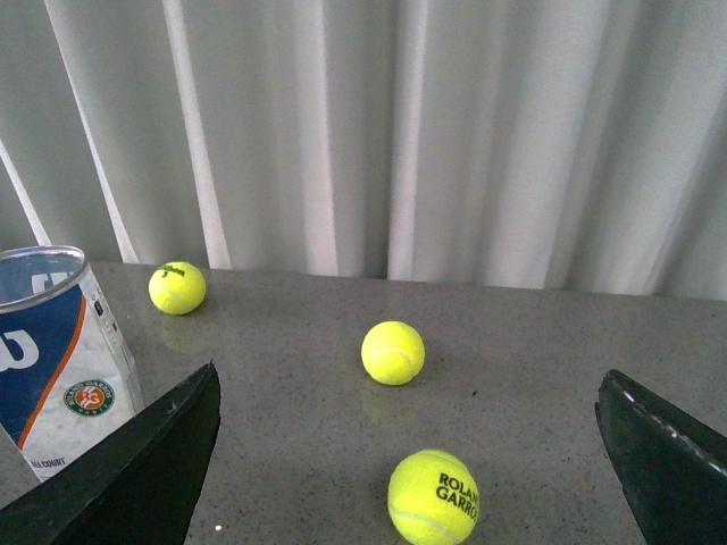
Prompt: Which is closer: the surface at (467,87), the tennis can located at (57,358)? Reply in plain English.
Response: That's the tennis can located at (57,358).

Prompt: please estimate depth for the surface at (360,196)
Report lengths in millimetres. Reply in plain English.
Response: 631 mm from the camera.

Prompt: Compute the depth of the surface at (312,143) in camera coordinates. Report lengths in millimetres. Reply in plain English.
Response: About 580 mm.

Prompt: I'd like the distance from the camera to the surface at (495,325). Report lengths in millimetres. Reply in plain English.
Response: Maybe 589 mm.

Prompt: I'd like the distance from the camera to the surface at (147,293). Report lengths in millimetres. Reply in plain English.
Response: I'd estimate 643 mm.

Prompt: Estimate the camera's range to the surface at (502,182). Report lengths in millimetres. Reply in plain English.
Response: Roughly 615 mm from the viewpoint.

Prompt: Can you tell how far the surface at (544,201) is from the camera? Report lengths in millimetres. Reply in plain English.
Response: That's 601 mm.

